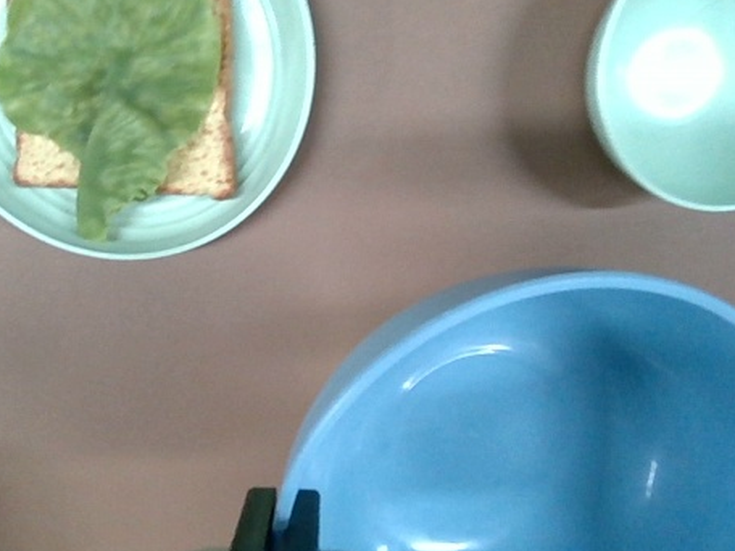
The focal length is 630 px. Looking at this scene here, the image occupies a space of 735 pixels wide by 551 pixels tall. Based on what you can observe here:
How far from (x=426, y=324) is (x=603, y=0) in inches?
11.42

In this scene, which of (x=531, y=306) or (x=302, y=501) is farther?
(x=531, y=306)

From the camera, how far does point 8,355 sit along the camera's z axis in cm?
36.0

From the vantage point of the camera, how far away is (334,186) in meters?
0.356

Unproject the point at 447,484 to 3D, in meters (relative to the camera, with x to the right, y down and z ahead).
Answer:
(0.025, 0.066, 0.195)

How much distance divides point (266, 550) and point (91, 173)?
0.240 meters

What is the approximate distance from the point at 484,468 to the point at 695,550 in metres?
0.060

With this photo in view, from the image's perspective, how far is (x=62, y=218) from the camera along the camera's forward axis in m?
0.332

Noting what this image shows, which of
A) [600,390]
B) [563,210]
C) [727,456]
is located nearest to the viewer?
[727,456]

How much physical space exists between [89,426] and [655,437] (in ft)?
1.060

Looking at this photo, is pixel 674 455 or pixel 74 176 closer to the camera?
pixel 674 455

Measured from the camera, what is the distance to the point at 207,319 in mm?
366

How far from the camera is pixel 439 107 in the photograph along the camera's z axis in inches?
13.81

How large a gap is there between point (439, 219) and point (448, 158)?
0.035 meters

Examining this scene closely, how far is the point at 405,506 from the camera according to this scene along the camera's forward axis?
0.636 ft

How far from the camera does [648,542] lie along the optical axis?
18.4cm

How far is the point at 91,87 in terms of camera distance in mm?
304

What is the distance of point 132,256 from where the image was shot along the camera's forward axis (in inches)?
12.82

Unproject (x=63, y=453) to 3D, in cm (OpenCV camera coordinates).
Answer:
(-19.3, 11.3, 37.7)

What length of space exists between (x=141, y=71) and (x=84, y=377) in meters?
0.185

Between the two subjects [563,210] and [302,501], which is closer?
[302,501]

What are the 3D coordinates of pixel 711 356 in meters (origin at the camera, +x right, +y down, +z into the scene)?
(0.083, 0.020, 0.155)

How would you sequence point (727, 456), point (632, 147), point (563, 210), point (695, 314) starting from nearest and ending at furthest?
point (695, 314) → point (727, 456) → point (632, 147) → point (563, 210)
